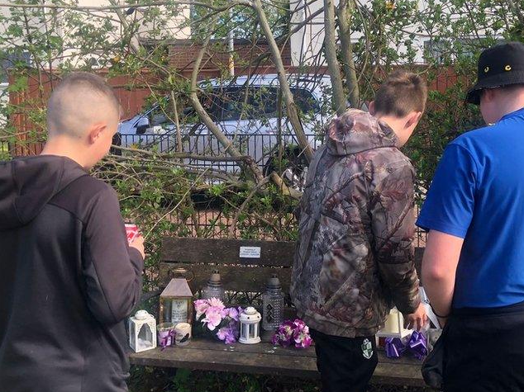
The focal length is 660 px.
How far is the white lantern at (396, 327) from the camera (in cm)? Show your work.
Edge pixels: (396, 309), (378, 345)
Physical span ~ 20.5 cm
Span in the image = sqrt((396 - 378)**2 + (345 - 309)**2) = 40 px
Distance from the camera = focal length * physical span / span in the image = 660 * 20.5 / 40 = 338.2 cm
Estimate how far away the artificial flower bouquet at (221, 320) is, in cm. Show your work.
Edge pixels: (194, 310), (242, 310)
Physical span ~ 27.4 cm
Span in the image = 242 - 194 = 48 px
Distance from the camera = focal length * physical span / span in the image = 660 * 27.4 / 48 = 376.8 cm
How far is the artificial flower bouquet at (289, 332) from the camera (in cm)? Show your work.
Edge pixels: (271, 339), (312, 339)
Physical span ~ 22.3 cm
Span in the image = 312 - 271 = 41 px
Distance from the camera = focal length * physical span / span in the image = 660 * 22.3 / 41 = 359.0 cm
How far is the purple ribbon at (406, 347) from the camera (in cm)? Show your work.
Edge pixels: (384, 346), (428, 349)
Physical span ~ 23.0 cm
Span in the image = sqrt((428 - 384)**2 + (349 - 346)**2) = 44 px
Distance from the camera = focal length * physical span / span in the image = 660 * 23.0 / 44 = 345.0 cm
